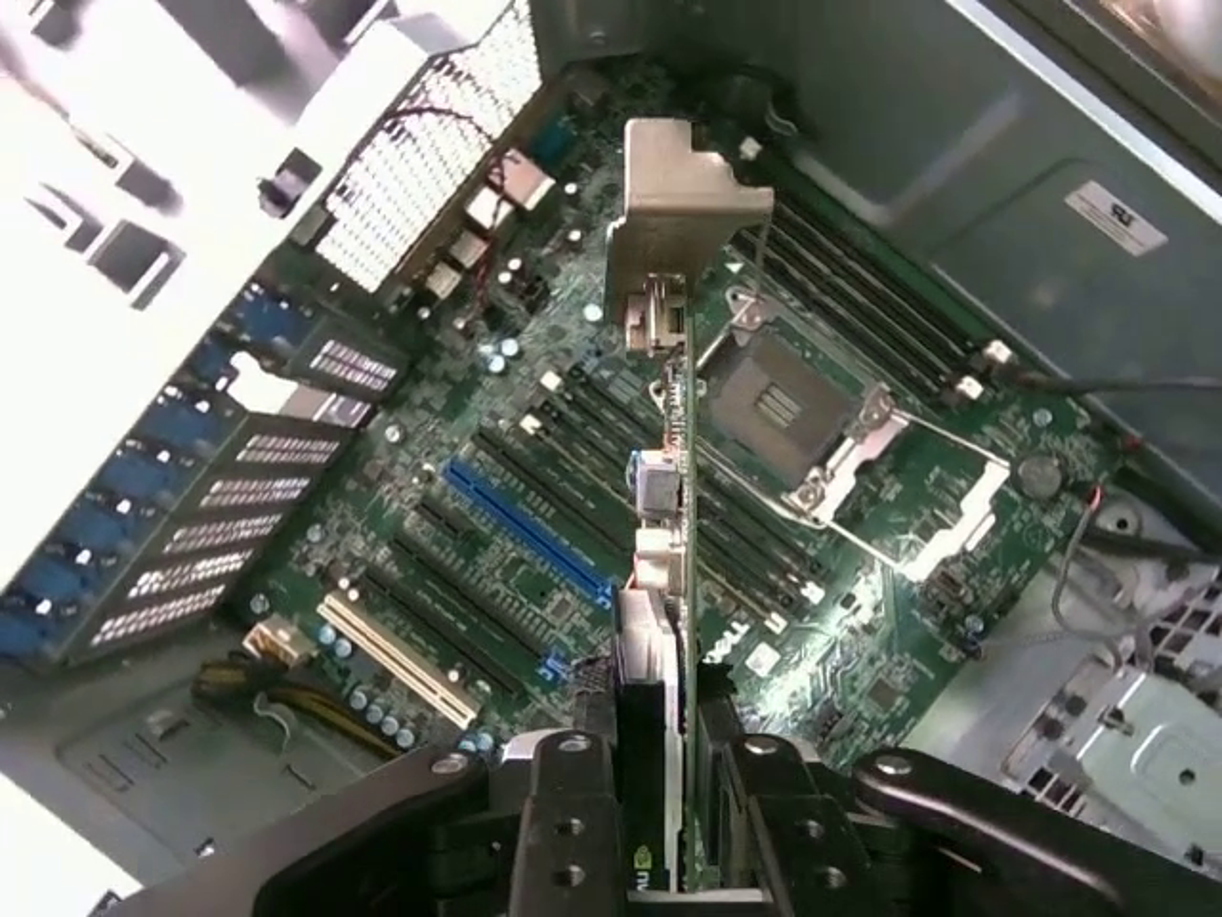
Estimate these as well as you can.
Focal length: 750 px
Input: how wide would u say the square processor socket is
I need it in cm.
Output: Approximately 4.7 cm.
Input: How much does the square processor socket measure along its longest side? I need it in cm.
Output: About 6.7 cm.
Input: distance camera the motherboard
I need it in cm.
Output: Estimated at 34.3 cm.
